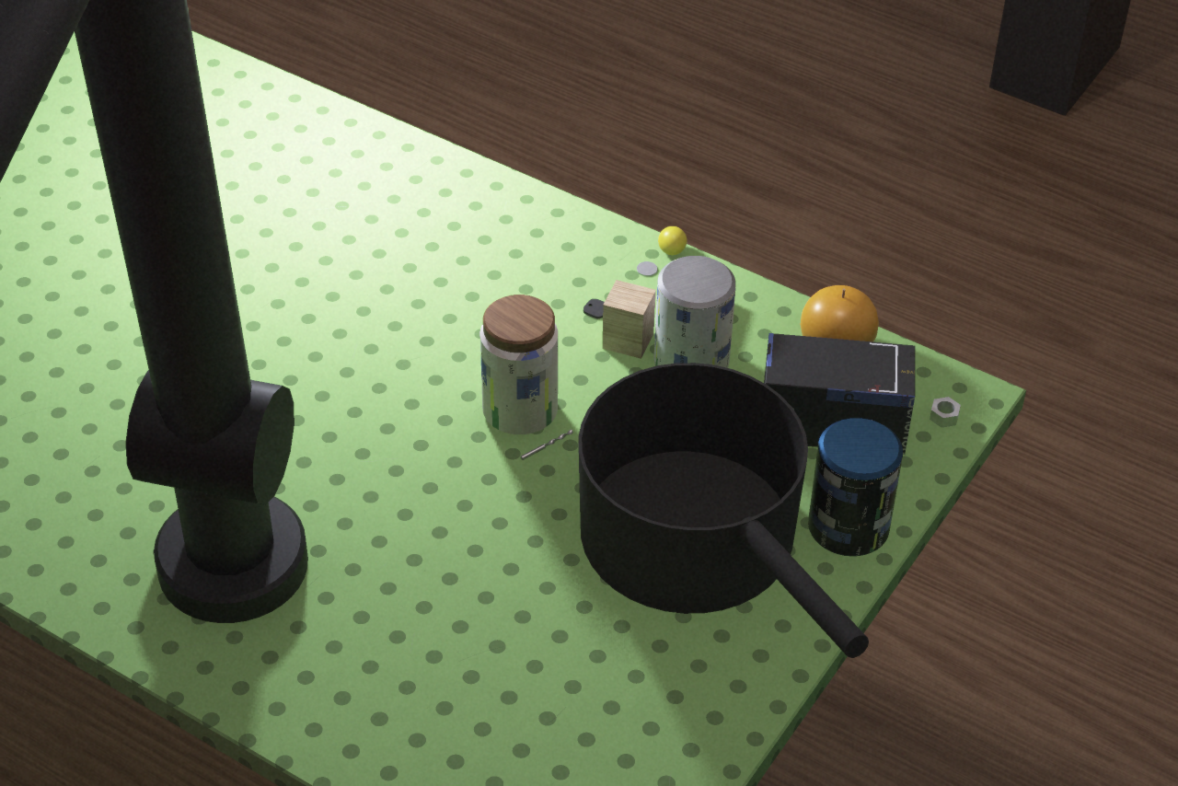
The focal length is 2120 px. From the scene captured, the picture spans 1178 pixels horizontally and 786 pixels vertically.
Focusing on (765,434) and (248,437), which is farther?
(765,434)

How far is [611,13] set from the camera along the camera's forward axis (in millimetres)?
3600

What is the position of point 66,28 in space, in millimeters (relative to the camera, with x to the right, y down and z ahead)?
(-320, -223, 1302)

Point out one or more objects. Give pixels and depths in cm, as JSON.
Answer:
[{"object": "pot", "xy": [698, 477], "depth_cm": 197.0}, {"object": "coin", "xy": [647, 269], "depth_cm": 217.4}]

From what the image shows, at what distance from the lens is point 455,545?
1.913 meters

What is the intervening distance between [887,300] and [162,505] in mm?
1449

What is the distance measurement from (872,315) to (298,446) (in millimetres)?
564

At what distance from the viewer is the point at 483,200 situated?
7.380 feet

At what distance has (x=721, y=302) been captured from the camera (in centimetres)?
198.6

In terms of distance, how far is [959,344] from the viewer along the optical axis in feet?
9.988

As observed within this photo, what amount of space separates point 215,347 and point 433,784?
40.0 centimetres

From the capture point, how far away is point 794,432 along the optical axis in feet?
6.169

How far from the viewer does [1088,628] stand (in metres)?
2.685

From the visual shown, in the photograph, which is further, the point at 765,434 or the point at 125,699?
the point at 125,699

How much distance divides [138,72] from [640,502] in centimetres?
69.7

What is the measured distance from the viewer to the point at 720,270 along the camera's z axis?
201.3cm

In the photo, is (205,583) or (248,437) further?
(205,583)

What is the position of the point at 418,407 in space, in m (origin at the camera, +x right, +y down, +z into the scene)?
(-0.164, 0.014, 2.034)
